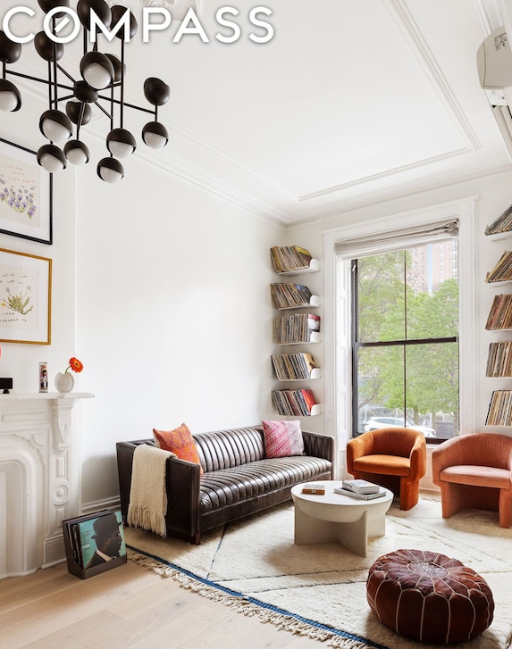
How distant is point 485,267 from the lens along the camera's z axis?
456 cm

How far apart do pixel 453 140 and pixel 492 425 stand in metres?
2.45

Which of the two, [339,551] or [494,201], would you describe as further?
[494,201]

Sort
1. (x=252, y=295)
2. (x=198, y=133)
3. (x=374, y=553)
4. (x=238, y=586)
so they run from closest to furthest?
(x=238, y=586) < (x=374, y=553) < (x=198, y=133) < (x=252, y=295)

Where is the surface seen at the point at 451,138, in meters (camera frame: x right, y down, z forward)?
(1.63, -1.55, 4.12)

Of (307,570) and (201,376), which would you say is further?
(201,376)

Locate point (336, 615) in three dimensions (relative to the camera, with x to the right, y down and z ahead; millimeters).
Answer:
(396, 1435, 2375)

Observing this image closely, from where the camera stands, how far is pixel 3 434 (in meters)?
2.82

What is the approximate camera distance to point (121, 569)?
9.66 ft

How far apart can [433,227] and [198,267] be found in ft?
7.81

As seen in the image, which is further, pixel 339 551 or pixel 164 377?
pixel 164 377

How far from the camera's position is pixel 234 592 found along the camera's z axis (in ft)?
8.61

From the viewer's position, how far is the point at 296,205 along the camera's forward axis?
219 inches

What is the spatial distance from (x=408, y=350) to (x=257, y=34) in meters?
3.47

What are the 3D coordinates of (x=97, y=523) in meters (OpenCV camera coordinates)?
(-0.96, 1.21, 2.94)

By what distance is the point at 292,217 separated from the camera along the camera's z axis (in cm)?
589

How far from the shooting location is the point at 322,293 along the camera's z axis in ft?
18.6

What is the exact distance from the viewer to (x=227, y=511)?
11.3 ft

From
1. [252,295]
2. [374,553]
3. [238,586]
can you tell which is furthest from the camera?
[252,295]

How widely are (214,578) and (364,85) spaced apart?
10.8 feet

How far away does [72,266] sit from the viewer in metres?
3.51

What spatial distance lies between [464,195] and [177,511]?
153 inches

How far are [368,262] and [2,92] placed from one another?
4391 mm
